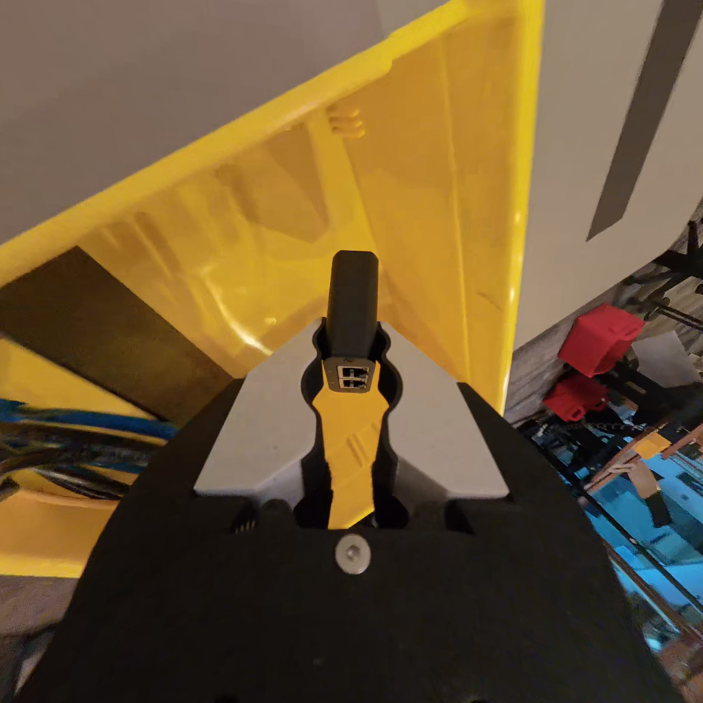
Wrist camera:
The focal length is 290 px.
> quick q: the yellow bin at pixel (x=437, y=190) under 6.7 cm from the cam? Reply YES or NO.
NO
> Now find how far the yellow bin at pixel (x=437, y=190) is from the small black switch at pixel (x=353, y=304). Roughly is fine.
roughly 6 cm
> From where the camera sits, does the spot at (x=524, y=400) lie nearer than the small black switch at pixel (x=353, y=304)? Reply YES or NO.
NO
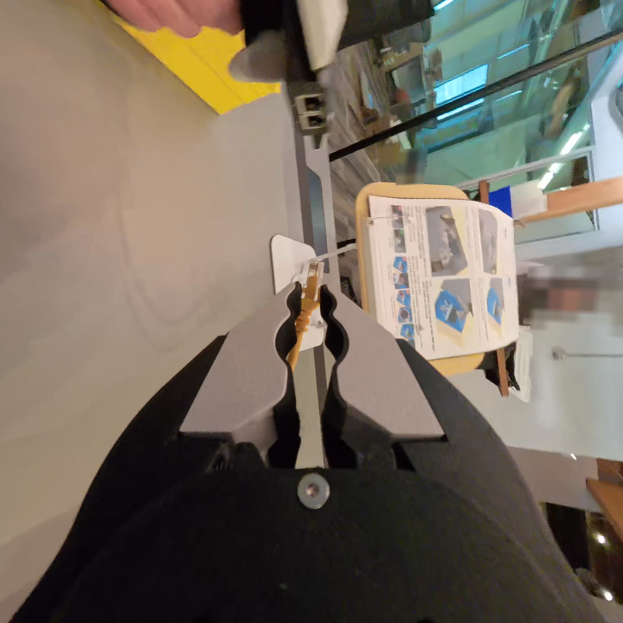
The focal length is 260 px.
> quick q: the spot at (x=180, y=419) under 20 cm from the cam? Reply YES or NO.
YES
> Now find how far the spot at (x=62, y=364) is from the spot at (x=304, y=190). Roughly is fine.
roughly 54 cm
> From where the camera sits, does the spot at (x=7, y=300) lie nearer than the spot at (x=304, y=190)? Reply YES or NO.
YES
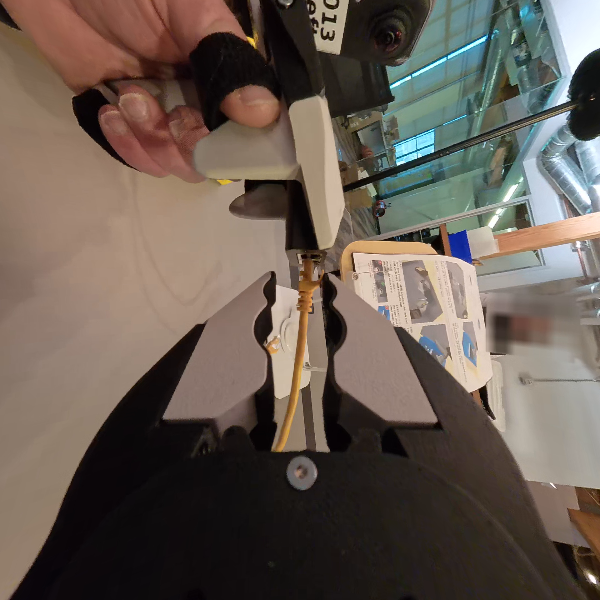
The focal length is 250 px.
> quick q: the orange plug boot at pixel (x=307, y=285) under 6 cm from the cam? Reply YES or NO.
NO
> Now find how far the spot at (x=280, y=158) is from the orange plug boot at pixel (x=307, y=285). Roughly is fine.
roughly 7 cm
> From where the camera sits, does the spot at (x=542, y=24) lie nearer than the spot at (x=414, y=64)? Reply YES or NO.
YES
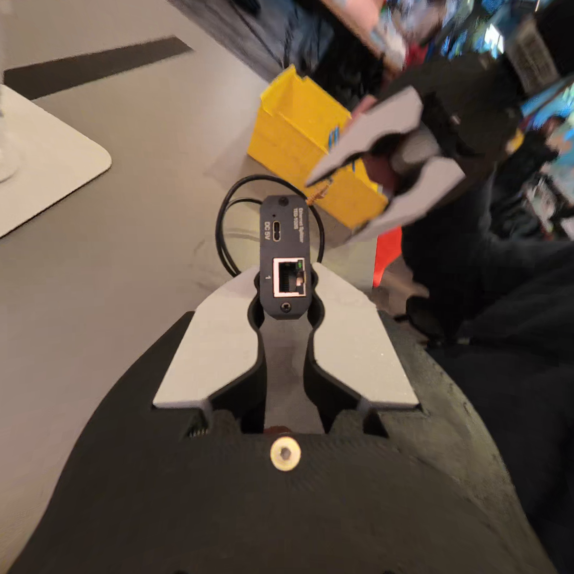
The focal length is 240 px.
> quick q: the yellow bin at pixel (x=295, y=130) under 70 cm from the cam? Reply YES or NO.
YES
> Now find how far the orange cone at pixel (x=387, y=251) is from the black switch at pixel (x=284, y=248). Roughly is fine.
roughly 158 cm
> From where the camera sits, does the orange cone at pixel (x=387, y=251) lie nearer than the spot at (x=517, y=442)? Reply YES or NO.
NO
